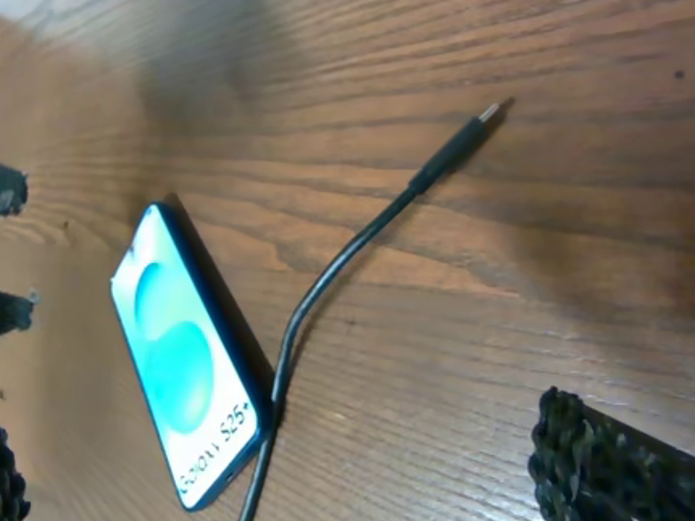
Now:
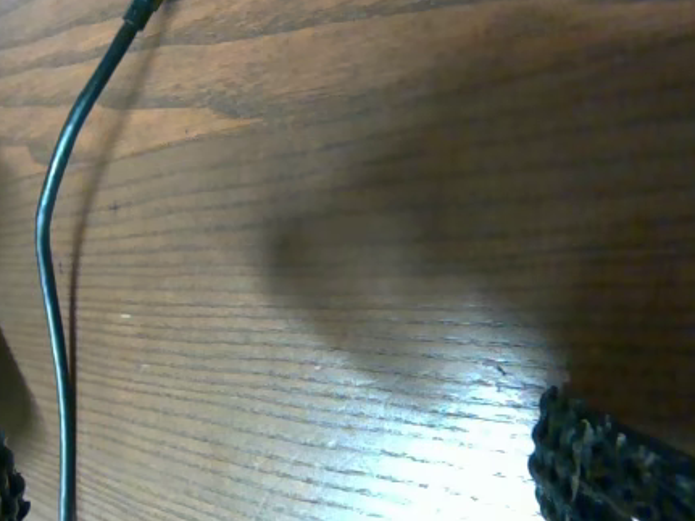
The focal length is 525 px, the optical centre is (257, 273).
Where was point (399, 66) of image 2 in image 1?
[674, 295]
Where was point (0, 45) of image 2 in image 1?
[270, 158]
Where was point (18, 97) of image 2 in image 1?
[277, 203]
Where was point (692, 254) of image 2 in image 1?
out of view
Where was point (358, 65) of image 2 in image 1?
[631, 281]
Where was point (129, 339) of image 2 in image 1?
[338, 437]
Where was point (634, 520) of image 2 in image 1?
on the gripper
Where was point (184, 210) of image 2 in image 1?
[421, 347]
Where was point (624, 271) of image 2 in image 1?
out of view
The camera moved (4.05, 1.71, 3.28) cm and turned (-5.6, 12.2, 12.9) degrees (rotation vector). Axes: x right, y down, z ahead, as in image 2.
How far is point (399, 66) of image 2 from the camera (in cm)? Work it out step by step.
Match in image 1: (674, 295)
Lens distortion: small
Without the rotation = (674, 295) rotated by (5.6, -12.2, -12.9) degrees = (509, 173)
Shift in x = 509 − 399 = 110 px
Pixels from centre = 509 − 257 = 252 px
Depth = (focal length × move right − pixels from centre × move ahead) ÷ shift = (525 × 4.05 − 252 × 3.28) ÷ 110 = (2126.25 − 826.56) ÷ 110 = 1299.69 ÷ 110 = 11.8 cm
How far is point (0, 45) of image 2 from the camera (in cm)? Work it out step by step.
Match in image 1: (270, 158)
Lens distortion: small
Without the rotation = (270, 158) rotated by (5.6, -12.2, -12.9) degrees = (123, 113)
Shift in x = 123 − 0 = 123 px
Pixels from centre = 123 − 257 = -134 px
Depth = (focal length × move right − pixels from centre × move ahead) ÷ shift = (525 × 4.05 − (-134) × 3.28) ÷ 123 = (2126.25 − (-439.52)) ÷ 123 = 2565.77 ÷ 123 = 20.9 cm
